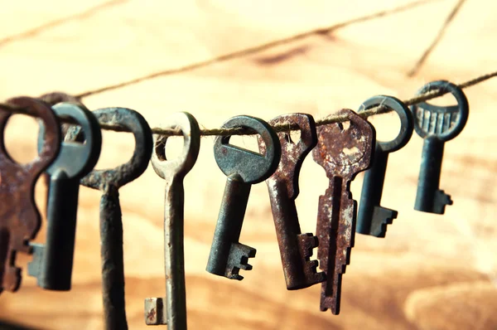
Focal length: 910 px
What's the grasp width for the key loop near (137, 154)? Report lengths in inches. 0.9
